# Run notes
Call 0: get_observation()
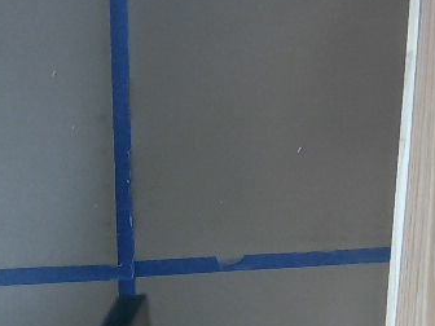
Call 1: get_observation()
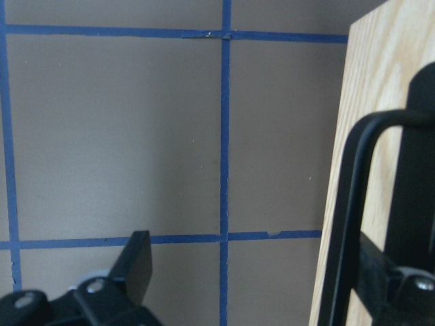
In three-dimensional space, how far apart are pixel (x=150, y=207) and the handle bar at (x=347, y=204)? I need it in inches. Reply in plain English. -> Approximately 11.2 inches.
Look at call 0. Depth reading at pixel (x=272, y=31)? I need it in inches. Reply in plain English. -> That's 14.2 inches.
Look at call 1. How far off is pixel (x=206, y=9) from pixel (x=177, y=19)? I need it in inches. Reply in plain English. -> ~1.4 inches
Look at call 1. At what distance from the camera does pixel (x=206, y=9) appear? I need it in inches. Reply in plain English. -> It's roughly 13.9 inches from the lens.
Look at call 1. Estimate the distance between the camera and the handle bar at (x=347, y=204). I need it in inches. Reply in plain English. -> The camera is 4.8 inches from the handle bar at (x=347, y=204).
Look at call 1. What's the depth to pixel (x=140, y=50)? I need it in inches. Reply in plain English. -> Roughly 13.8 inches.
